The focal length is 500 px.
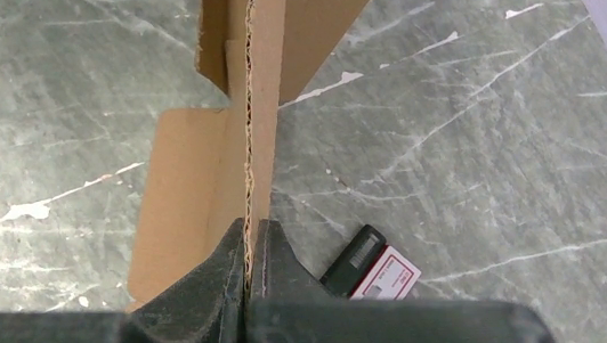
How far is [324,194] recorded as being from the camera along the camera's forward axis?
438 millimetres

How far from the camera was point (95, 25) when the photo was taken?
41.4 centimetres

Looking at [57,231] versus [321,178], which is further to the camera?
[321,178]

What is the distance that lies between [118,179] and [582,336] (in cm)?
44.6

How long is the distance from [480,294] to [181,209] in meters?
0.279

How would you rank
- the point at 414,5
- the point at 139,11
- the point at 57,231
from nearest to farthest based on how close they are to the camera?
the point at 57,231
the point at 139,11
the point at 414,5

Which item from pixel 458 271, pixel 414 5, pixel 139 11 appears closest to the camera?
pixel 139 11

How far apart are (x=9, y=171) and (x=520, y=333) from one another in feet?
1.392

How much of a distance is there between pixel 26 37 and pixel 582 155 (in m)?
0.531

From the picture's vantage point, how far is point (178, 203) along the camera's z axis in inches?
15.89

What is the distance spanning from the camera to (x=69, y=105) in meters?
0.397

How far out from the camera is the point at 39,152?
38.6 cm

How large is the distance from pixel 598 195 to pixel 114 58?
0.479 m

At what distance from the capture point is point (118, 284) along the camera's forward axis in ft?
1.260

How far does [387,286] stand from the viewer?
0.422 metres

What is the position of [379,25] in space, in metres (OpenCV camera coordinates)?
(0.072, -0.140, 0.479)

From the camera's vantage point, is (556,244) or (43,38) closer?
(43,38)

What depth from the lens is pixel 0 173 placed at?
1.235 feet

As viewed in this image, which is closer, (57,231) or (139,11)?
(57,231)

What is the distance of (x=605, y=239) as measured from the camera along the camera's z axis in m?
0.499

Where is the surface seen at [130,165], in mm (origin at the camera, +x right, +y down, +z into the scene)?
(-143, -5, 401)

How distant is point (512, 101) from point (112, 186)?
386 mm

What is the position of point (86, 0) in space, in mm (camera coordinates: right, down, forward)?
(-188, -148, 415)
